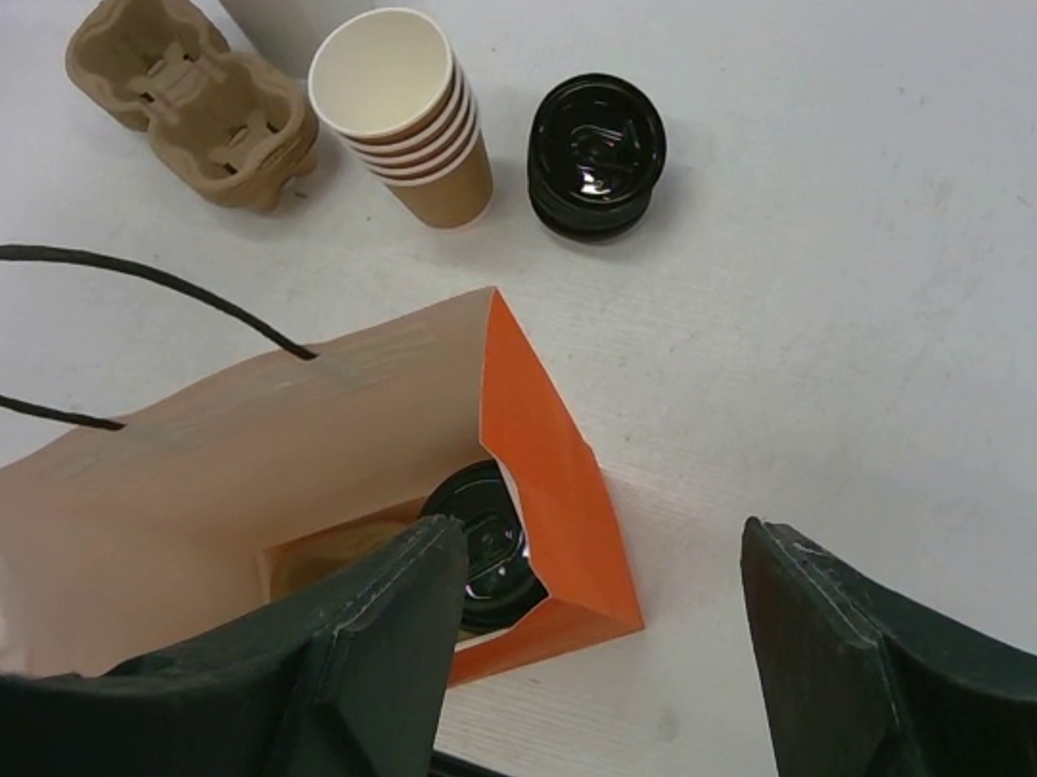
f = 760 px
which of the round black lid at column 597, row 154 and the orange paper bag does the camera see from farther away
The round black lid
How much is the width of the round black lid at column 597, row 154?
3.4 inches
